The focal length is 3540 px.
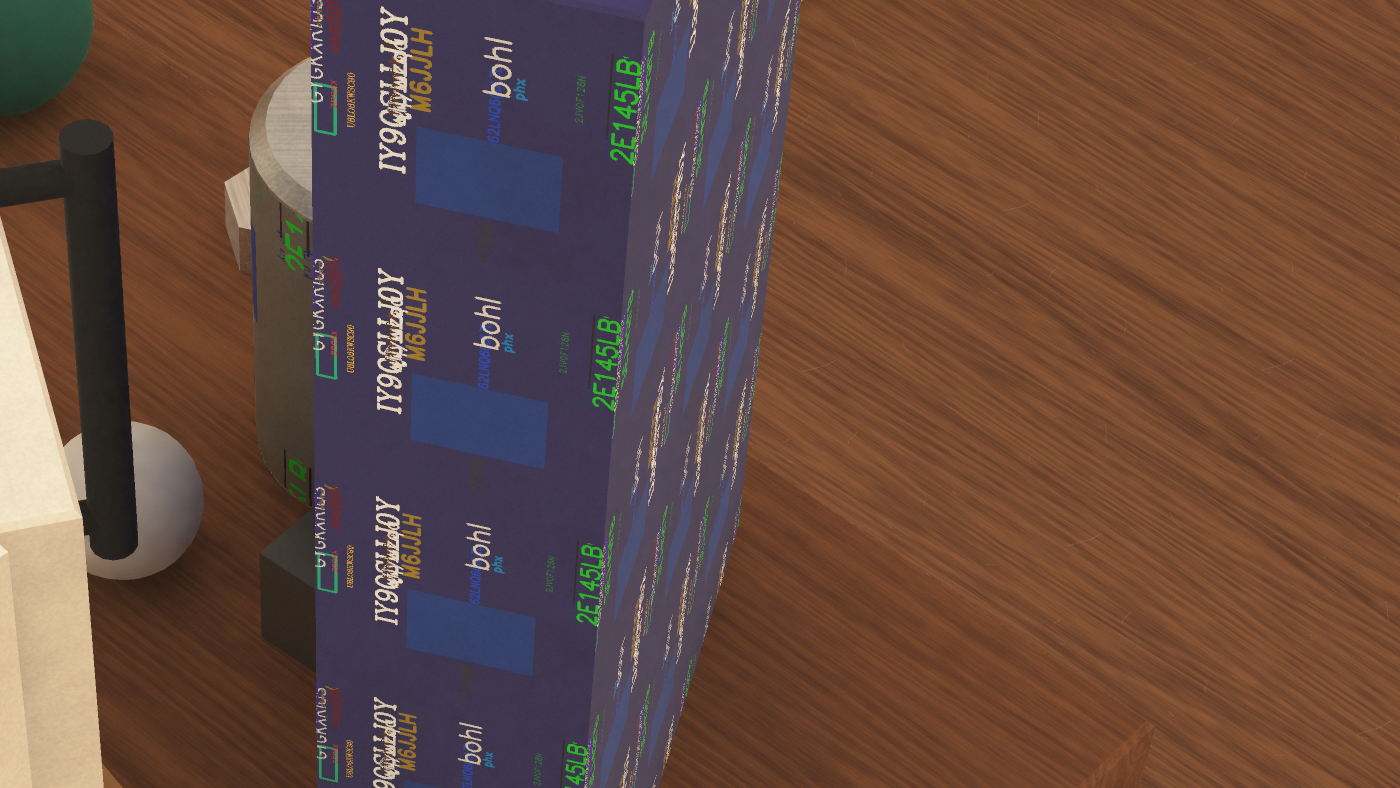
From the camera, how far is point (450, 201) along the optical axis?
1.983 ft

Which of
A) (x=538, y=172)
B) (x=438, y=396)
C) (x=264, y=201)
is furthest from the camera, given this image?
(x=264, y=201)

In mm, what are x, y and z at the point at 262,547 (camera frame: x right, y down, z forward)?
(-112, 39, 905)

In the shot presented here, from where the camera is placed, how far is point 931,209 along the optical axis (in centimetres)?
225.7

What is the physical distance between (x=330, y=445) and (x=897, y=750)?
260mm

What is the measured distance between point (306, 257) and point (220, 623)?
0.102 meters

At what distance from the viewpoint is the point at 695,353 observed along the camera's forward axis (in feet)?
2.421

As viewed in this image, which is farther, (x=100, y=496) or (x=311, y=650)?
(x=311, y=650)

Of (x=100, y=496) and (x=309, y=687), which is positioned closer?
(x=100, y=496)

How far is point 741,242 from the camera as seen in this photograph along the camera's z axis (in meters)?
0.780

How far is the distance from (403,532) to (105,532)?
0.479 feet

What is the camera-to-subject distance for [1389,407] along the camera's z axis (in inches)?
85.10

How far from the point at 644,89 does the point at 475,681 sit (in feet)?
0.516

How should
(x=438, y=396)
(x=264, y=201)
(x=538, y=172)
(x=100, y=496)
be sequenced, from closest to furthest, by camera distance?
(x=538, y=172), (x=438, y=396), (x=100, y=496), (x=264, y=201)

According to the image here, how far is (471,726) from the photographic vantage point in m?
0.703

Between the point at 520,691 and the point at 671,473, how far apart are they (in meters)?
0.071

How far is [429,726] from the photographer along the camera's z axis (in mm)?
706

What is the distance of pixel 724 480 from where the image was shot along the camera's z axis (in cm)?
85.7

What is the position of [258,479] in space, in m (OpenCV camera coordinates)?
(-0.115, 0.022, 0.921)

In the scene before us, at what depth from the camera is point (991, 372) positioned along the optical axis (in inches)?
84.96

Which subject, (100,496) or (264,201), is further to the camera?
(264,201)

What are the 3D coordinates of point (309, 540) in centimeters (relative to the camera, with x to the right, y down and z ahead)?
(-9.5, 3.6, 86.5)
